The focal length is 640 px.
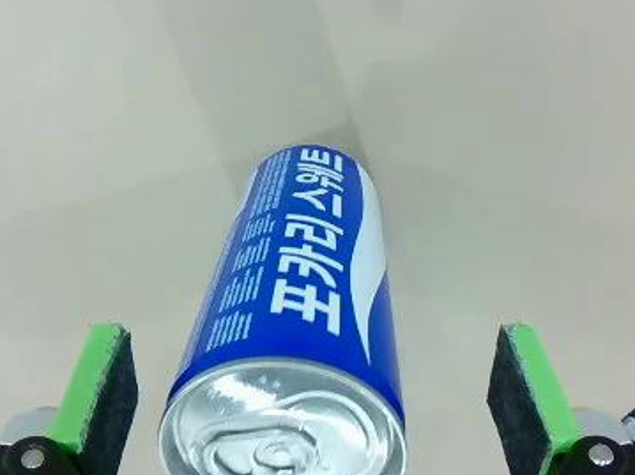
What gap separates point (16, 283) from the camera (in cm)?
27.1

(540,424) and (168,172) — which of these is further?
(168,172)

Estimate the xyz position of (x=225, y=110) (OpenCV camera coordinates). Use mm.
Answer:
(-34, -47, 233)

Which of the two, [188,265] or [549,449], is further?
[188,265]

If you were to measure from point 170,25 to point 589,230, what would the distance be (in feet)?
0.60

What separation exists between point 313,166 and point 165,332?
0.12 metres

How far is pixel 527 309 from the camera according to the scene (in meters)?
0.27

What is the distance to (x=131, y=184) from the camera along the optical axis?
0.25m

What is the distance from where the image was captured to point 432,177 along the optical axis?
241mm

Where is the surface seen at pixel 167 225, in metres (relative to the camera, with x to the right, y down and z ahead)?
(-0.061, -0.005, 0.255)

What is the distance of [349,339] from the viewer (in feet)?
0.43

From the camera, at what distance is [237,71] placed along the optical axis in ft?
0.74

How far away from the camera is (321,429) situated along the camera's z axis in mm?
124

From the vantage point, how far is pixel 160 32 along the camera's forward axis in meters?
0.22

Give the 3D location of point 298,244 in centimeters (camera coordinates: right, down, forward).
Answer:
(-0.5, 0.2, 15.9)

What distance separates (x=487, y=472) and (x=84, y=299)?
0.22 m

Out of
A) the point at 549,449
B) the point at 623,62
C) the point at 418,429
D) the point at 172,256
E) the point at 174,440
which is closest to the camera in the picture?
the point at 549,449

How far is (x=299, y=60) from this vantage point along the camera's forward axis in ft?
0.73

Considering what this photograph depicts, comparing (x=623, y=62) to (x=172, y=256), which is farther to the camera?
(x=172, y=256)

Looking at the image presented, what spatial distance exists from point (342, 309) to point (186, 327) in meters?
0.15

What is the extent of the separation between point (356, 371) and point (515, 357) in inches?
1.25

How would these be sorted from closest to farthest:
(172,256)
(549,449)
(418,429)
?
(549,449), (172,256), (418,429)

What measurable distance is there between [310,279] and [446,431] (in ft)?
0.62
